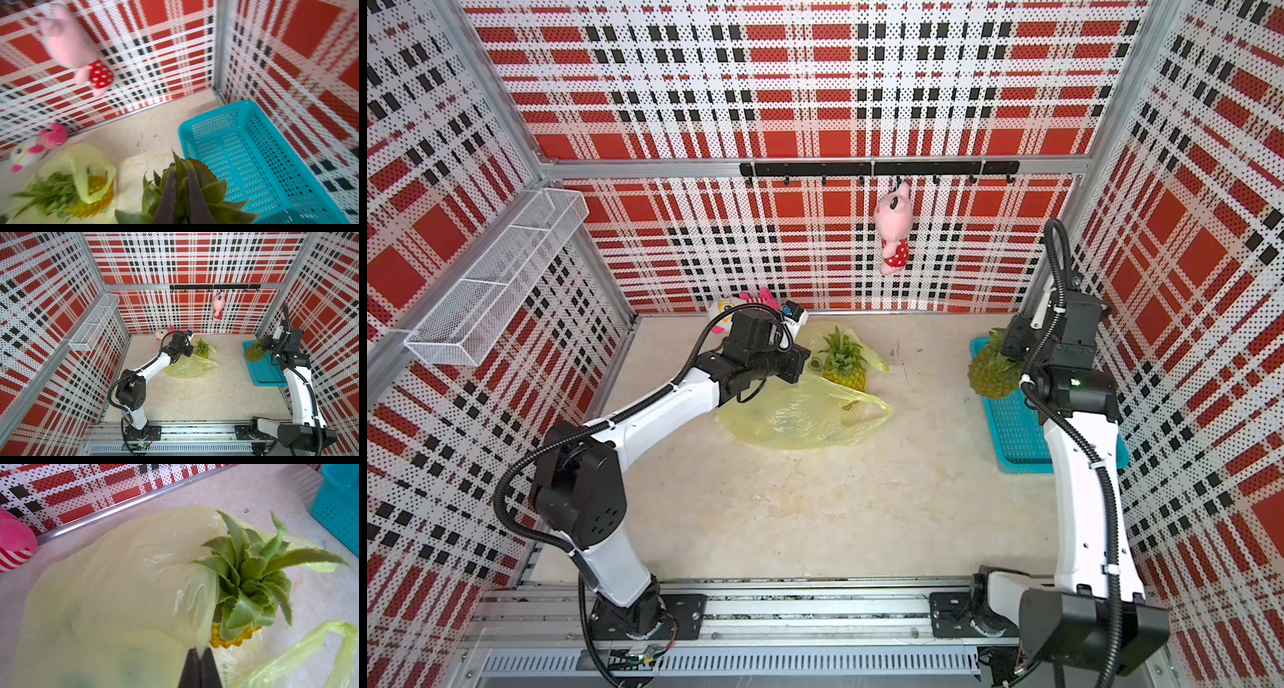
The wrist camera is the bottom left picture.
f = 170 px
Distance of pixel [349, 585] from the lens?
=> Depth: 32.0cm.
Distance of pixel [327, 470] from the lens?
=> Depth: 30.7cm.
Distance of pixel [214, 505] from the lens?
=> Depth: 40.1cm.
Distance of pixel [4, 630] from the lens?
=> Depth: 29.7cm.
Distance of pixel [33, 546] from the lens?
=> Depth: 31.4cm.
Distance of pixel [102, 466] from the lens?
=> Depth: 35.2cm.
